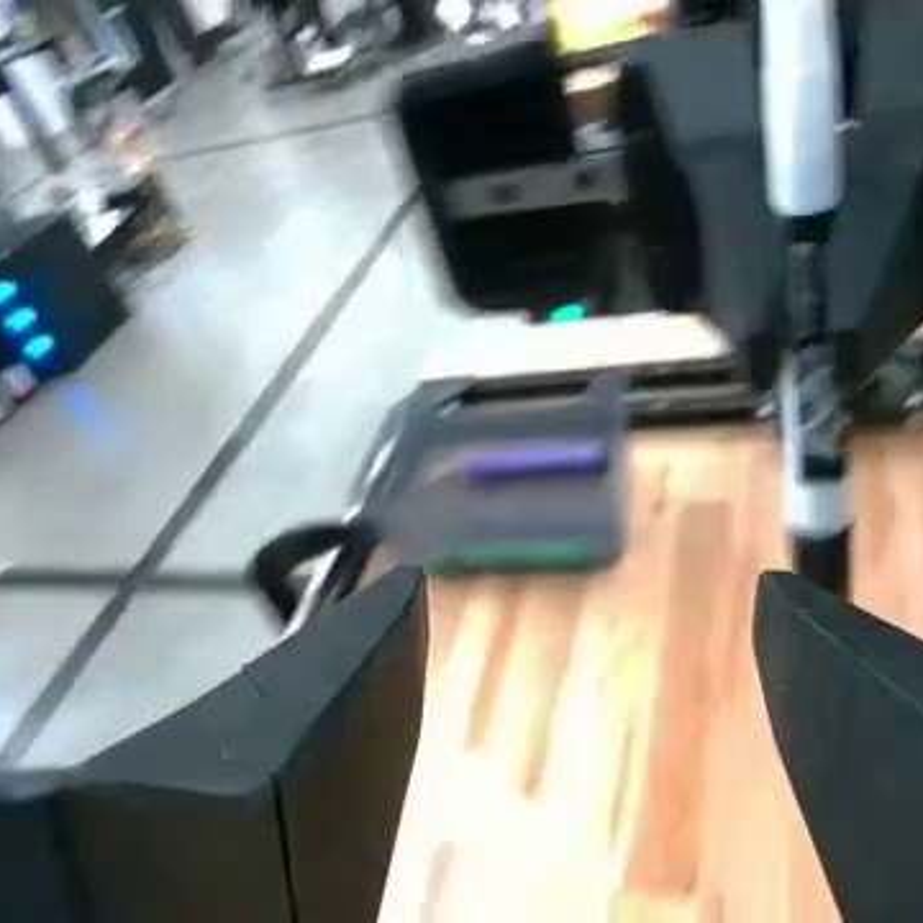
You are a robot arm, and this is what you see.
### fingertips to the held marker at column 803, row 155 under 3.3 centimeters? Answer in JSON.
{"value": false}

